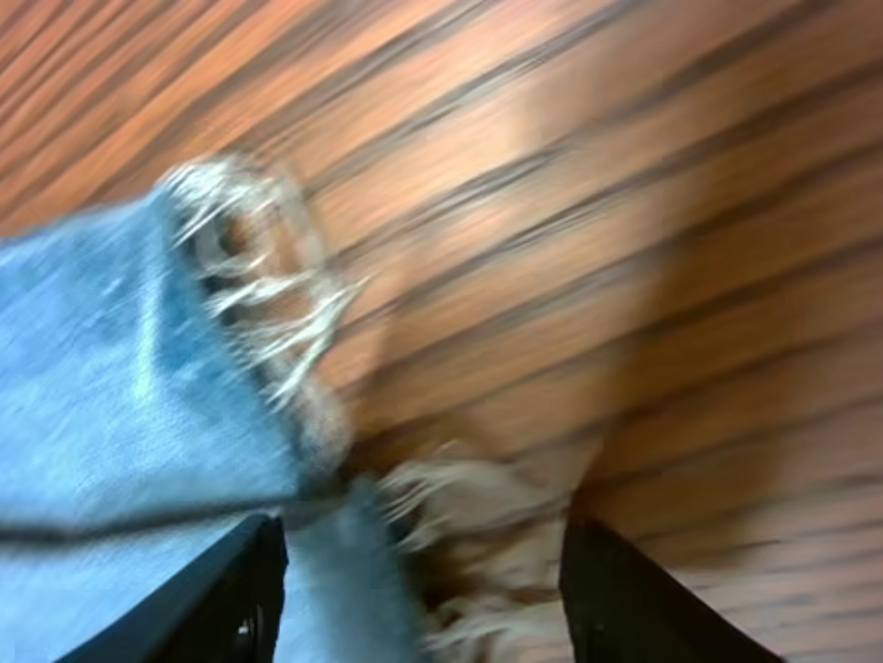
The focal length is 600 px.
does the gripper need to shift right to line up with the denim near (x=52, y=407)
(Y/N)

N

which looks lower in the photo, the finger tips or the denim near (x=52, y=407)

The finger tips are lower in the photo.

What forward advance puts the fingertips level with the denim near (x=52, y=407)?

1.3 inches along the approach axis.

